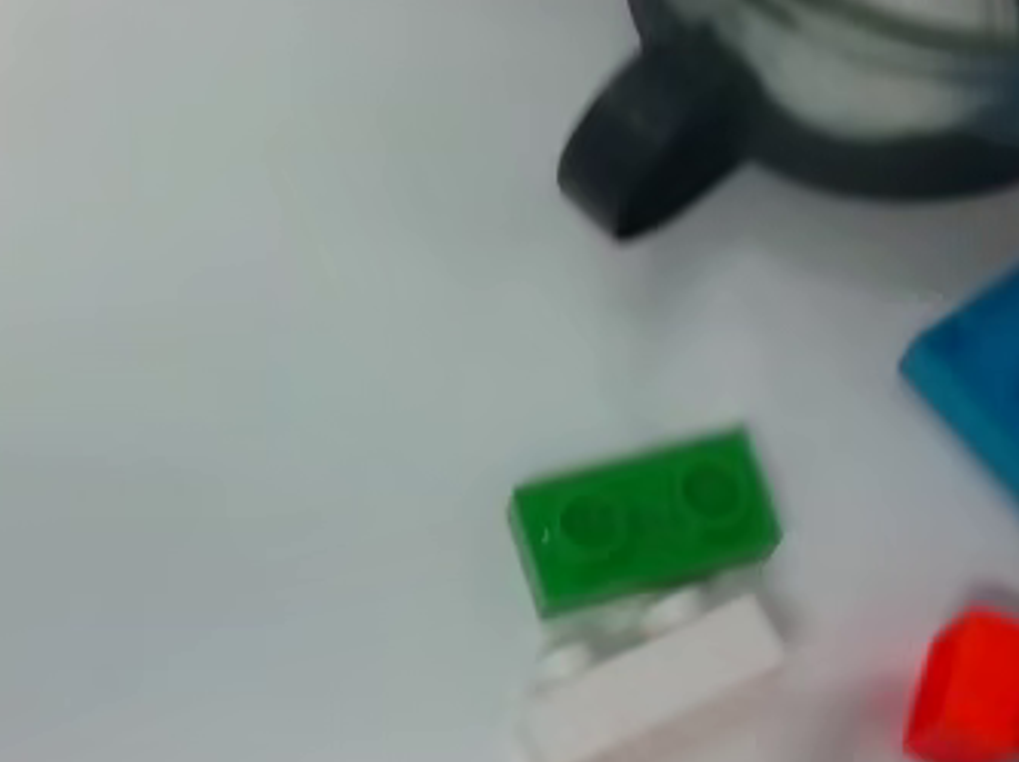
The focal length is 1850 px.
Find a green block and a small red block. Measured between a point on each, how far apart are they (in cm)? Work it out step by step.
Green block: pixel (656, 521), depth ≈ 24.2 cm
Small red block: pixel (989, 708), depth ≈ 22.8 cm
Gap across the image ≈ 4.4 cm
Depth gap = 24.2 - 22.8 = 1.4 cm
Total distance = sqrt(gap across the image^2 + depth gap^2) = sqrt(4.4^2 + 1.4^2) = 4.6 cm
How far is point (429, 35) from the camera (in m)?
0.271
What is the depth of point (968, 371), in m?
0.244
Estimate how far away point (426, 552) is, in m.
0.246
